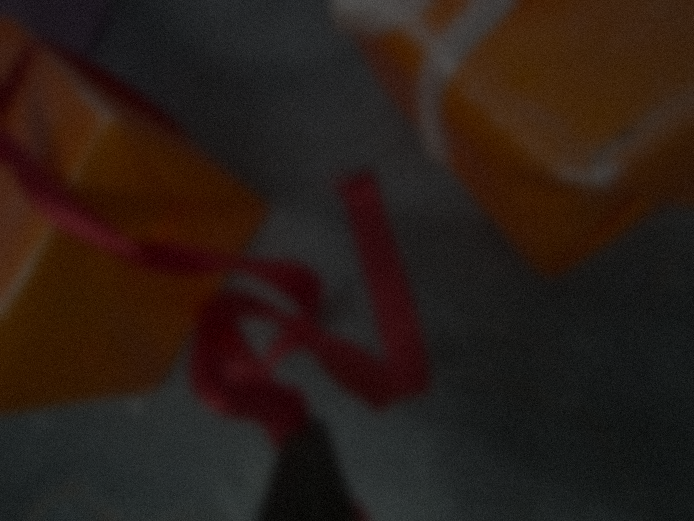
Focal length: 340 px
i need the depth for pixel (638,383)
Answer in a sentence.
It's roughly 13.8 centimeters from the lens.

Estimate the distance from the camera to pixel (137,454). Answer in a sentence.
Its depth is about 21.3 centimeters.

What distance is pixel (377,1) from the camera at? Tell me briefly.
Roughly 11.3 centimeters.

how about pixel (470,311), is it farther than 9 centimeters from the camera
yes

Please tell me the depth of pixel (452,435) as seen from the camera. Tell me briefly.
Approximately 15.4 centimeters.

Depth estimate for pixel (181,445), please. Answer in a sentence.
The depth is 20.2 centimeters.

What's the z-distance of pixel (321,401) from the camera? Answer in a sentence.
It's roughly 17.7 centimeters from the lens.

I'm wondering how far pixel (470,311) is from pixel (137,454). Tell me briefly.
approx 22.5 centimeters

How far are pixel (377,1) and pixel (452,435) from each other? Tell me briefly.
Around 16.1 centimeters, point to point.

